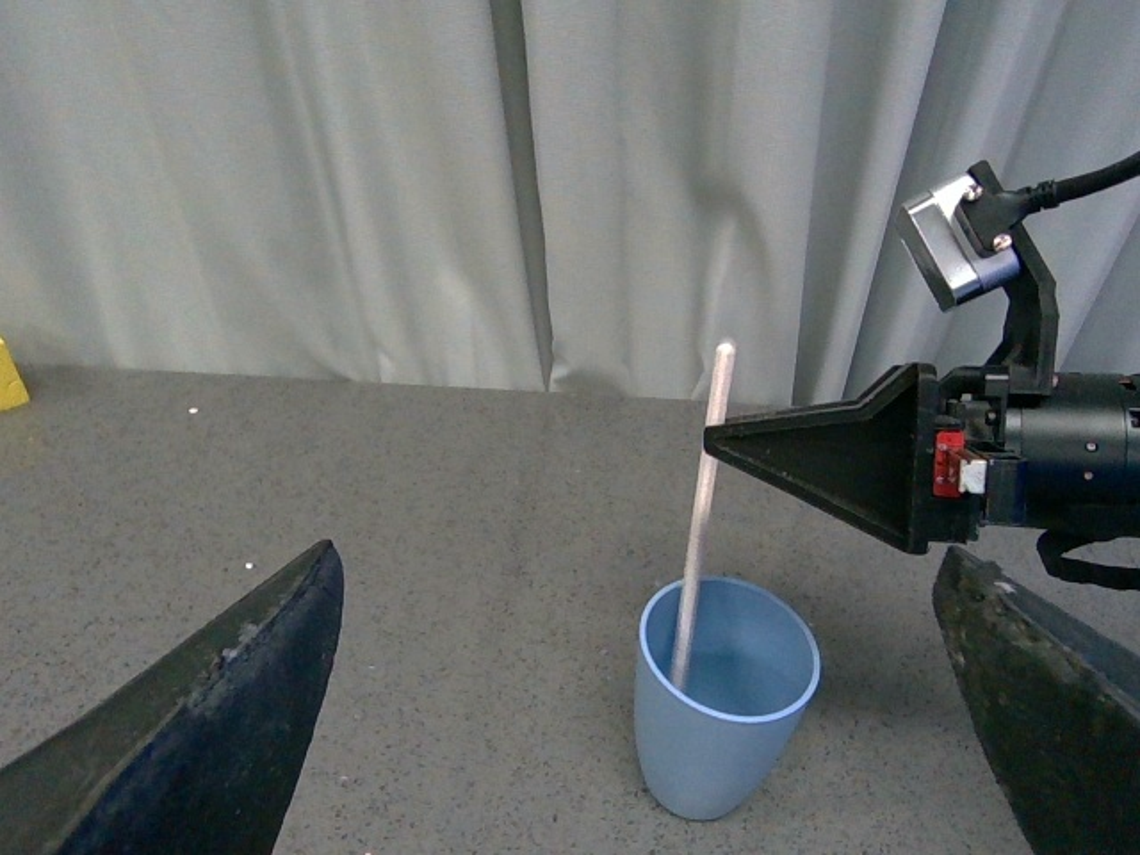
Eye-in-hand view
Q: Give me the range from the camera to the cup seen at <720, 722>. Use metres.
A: 0.284
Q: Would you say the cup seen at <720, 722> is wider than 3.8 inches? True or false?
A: False
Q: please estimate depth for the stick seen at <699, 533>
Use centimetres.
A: 30.9
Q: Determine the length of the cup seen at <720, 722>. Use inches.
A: 4.6
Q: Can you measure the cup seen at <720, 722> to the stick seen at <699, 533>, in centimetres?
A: 7.7
